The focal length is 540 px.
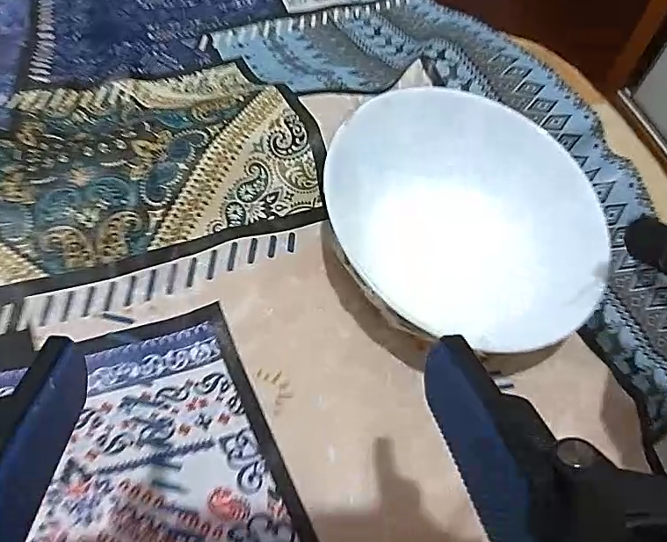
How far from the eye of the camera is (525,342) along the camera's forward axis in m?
0.214

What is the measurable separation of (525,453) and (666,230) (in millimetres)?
169

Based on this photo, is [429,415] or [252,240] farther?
[252,240]

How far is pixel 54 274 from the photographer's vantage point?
0.719ft

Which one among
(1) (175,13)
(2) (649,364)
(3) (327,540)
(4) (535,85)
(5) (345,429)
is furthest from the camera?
(1) (175,13)

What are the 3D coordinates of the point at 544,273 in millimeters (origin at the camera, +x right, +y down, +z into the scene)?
(108, 4, 263)

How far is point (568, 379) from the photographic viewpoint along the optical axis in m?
0.245

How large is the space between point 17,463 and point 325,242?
199mm

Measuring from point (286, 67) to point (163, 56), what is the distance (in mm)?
89

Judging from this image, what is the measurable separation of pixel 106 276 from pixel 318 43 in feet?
0.809

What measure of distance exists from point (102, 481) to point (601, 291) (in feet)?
0.741

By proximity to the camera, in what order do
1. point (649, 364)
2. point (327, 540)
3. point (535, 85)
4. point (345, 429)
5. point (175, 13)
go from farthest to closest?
point (175, 13), point (535, 85), point (649, 364), point (345, 429), point (327, 540)

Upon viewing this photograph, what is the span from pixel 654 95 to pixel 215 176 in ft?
4.181

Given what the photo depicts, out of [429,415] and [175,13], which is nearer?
[429,415]

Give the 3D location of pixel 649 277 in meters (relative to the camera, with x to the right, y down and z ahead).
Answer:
(0.182, 0.009, 0.272)

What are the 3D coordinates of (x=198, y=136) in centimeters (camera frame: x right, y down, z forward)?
(-6.7, -6.7, 25.7)

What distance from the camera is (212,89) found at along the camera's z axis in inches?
13.33

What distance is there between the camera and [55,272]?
0.220 m

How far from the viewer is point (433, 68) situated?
308 millimetres

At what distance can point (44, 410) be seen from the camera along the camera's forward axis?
0.087 meters

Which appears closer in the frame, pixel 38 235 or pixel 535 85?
pixel 38 235

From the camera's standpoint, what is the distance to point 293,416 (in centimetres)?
21.6

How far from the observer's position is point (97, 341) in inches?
8.49
